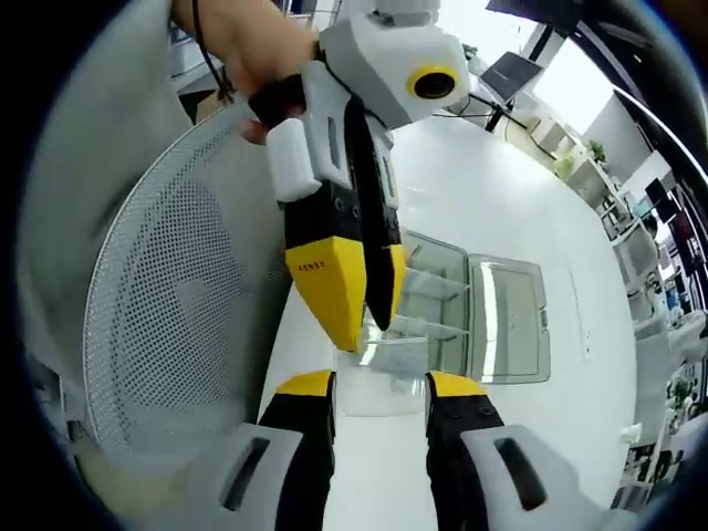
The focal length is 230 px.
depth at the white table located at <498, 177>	0.501 meters.
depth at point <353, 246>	0.087 meters.
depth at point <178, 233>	0.142 meters.
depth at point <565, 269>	0.426 meters.
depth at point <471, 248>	0.355 meters.
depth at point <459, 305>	0.259 meters.
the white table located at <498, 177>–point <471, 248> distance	0.294 meters.
